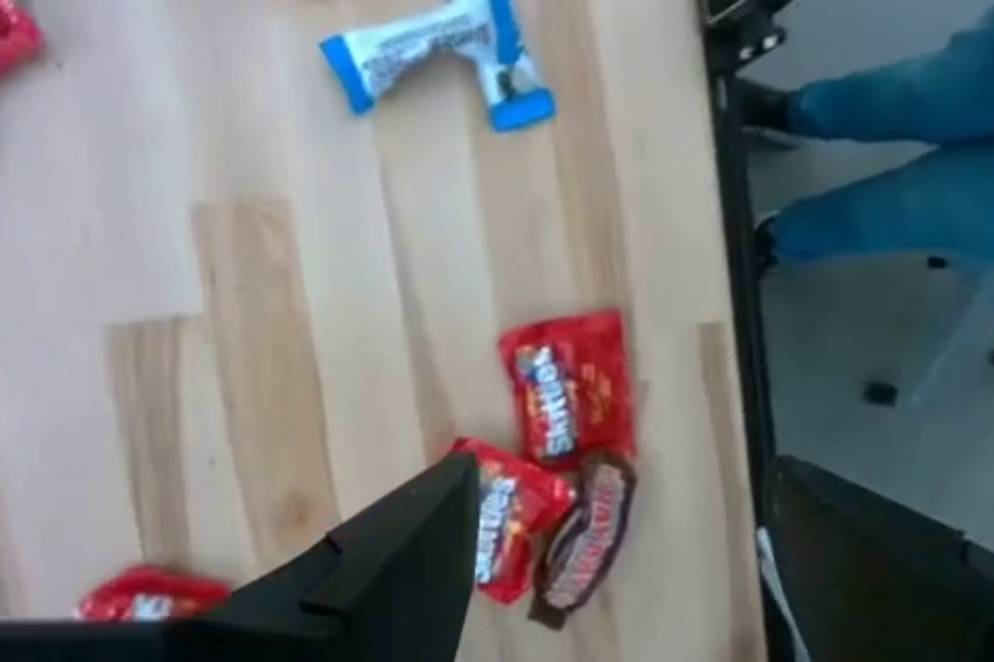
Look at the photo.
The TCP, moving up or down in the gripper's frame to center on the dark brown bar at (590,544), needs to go 14.5 centimetres down.
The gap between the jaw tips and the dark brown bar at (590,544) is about 24.1 centimetres.
